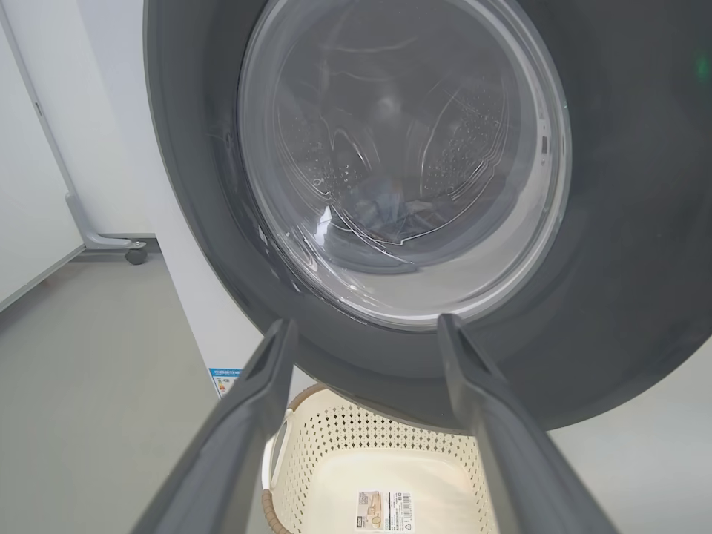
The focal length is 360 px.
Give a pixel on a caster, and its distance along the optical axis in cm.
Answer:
(136, 256), 93.3 cm

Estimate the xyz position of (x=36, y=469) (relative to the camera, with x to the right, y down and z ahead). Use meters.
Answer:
(-0.436, 0.275, 0.473)

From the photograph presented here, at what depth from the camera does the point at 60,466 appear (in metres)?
0.483

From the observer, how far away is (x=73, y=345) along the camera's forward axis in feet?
2.225

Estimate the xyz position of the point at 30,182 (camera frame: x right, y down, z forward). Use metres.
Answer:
(-0.724, -0.188, 0.807)

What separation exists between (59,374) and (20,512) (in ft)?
0.804

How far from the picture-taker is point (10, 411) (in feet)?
1.765

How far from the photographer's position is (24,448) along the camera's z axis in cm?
49.4

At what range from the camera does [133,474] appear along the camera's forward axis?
19.21 inches

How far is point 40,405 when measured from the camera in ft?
1.829

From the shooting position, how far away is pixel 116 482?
0.475 m

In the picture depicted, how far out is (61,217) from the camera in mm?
890

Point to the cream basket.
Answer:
(321,460)
